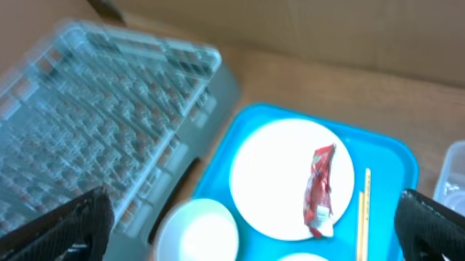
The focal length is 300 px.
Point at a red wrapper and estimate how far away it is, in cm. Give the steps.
Position in the image: (319, 221)
Edges: (318, 236), (319, 149)
Apparent size = sqrt((319 - 318)**2 + (236 - 149)**2) = 87 px
Physical size ~ 12.2 cm
Distance from the camera = focal length * physical size / apparent size = 300 * 12.2 / 87 = 42.1 cm
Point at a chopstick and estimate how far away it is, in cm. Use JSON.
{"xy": [365, 195], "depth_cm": 41.1}
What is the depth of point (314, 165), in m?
0.44
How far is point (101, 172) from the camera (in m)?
0.54
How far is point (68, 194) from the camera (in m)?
0.53
